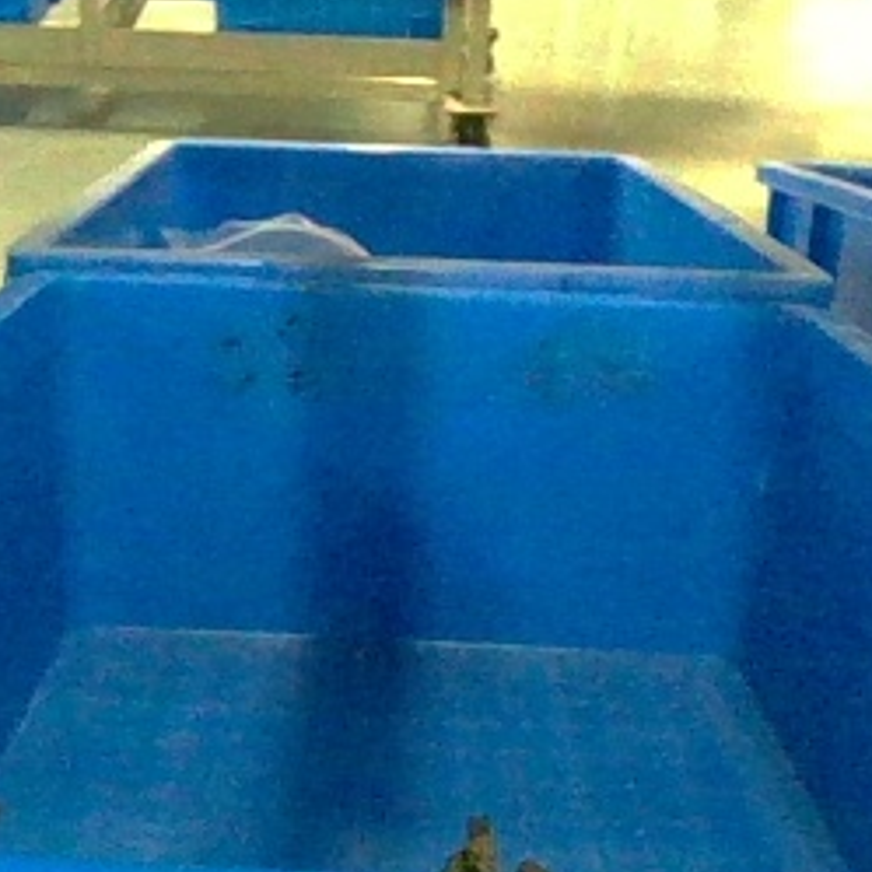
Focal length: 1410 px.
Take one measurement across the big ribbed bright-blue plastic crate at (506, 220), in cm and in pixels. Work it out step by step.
Physical size ≈ 34.5 cm
Edge pixels: (80, 204), (752, 230)
Size in the image = √((752 − 80)² + (230 − 204)²) = 673 px
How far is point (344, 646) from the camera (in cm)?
61.1
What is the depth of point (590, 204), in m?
0.983
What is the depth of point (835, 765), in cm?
48.5
